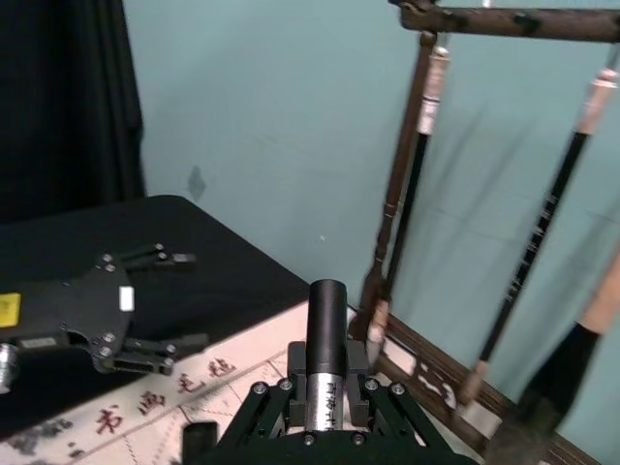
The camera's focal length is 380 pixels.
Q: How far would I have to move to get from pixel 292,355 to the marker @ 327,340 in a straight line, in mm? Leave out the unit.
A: 16
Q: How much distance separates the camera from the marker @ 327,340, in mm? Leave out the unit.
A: 160
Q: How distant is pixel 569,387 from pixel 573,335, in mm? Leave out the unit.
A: 32
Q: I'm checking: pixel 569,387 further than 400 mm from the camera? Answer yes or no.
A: no
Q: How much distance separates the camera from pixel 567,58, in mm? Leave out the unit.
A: 278
